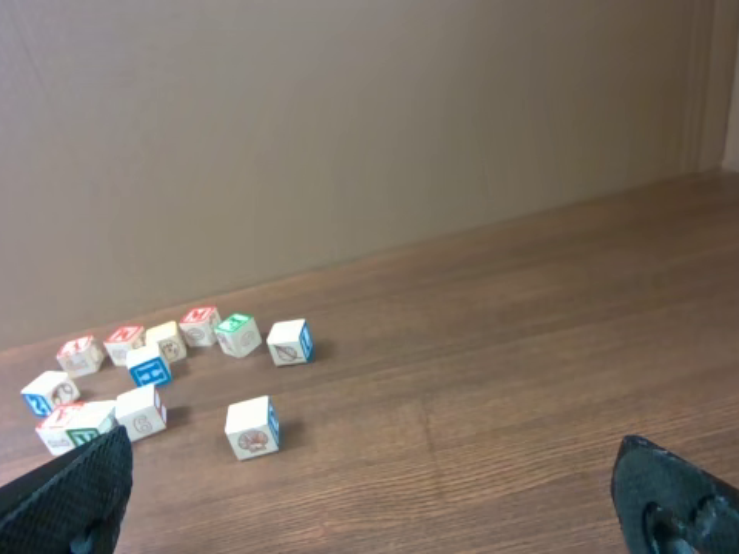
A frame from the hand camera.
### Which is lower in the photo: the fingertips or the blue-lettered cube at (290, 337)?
The fingertips.

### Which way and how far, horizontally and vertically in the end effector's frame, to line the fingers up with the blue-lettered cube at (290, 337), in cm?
Left 7.5 cm / down 16.3 cm.

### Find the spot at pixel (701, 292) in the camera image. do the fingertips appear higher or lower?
Lower.

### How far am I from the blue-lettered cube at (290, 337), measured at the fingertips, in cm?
Around 35.8 cm.

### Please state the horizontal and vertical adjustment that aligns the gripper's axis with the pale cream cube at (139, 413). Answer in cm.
Left 18.7 cm / down 19.2 cm.

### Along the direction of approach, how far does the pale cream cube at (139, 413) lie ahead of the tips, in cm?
Around 24.1 cm.

